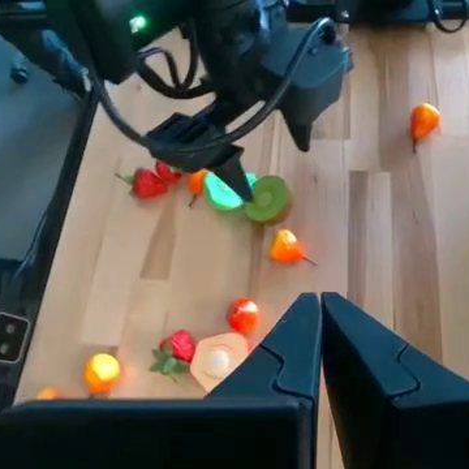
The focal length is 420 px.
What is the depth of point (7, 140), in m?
1.55
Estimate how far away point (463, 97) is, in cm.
48.0
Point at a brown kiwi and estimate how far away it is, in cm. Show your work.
Location: (269, 209)
Opposite edges: (267, 176), (267, 223)
Span in the image = 223 - 176 = 47 px
Physical span ~ 4.8 cm
Distance = focal length * physical span / span in the image = 420 * 4.8 / 47 = 42.9 cm
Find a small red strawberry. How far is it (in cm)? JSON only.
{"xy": [147, 184], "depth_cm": 44.8}
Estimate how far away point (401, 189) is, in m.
0.44
